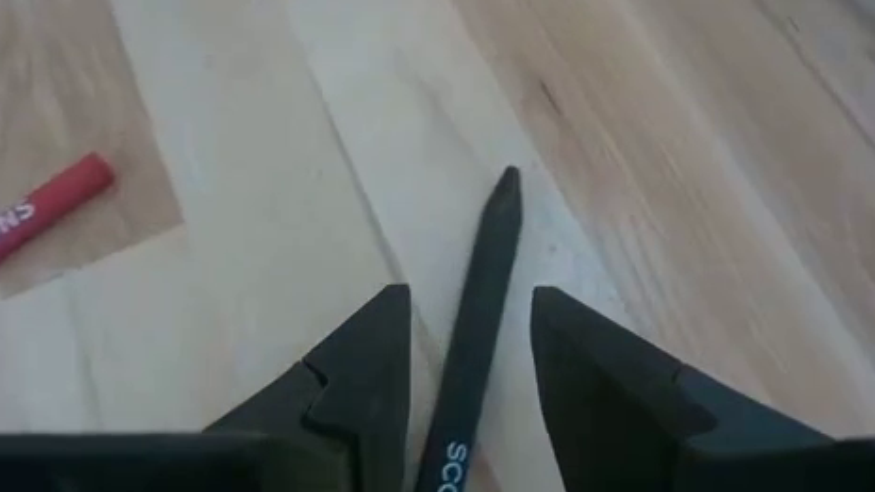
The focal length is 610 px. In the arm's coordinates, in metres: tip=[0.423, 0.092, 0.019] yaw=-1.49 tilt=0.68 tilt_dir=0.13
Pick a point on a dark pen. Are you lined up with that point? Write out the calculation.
Dark pen: pixel (468, 355)
Spot straight below the gripper: (466, 326)
Gap right in the image ≈ 0.000 m
Gap up in the image ≈ -0.007 m
Image right, in the arm's axes = (cos(yaw), sin(yaw)) = (cos(-1.49), sin(-1.49)) = (0.081, -0.997)
Image up, in the arm's axes = (-sin(yaw), cos(yaw)) = (0.997, 0.081)
Move = gap right × image right + gap up × image up = 0.000 × (0.081, -0.997) + (-0.007) × (0.997, 0.081) = (-0.007, -0.001) m
Goal = tip + move = (0.423, 0.092) + (-0.007, -0.001) = (0.416, 0.091) m
Length of the move = √((-0.007)² + (-0.001)²) = 0.007 m
Lined up (within 0.02 m)? 0.007 < 0.02, so yes
